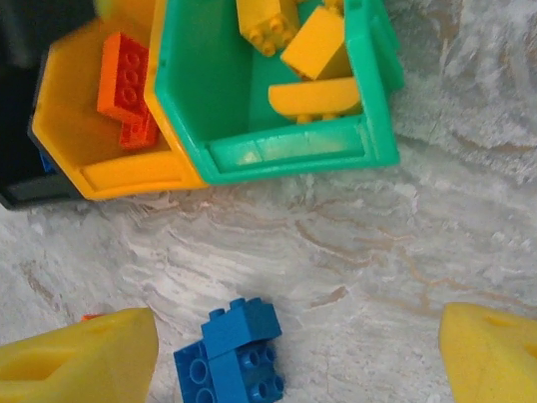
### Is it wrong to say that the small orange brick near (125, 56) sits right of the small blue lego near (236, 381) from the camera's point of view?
yes

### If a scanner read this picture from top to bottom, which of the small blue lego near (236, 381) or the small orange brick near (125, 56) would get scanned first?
the small orange brick

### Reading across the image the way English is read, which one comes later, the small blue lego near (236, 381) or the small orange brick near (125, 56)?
the small blue lego

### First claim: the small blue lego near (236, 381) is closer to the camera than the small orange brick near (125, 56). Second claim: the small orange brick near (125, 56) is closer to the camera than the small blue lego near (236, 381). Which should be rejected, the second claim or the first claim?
the second claim

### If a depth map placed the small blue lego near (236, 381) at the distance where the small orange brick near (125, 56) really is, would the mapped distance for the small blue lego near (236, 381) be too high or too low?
too high

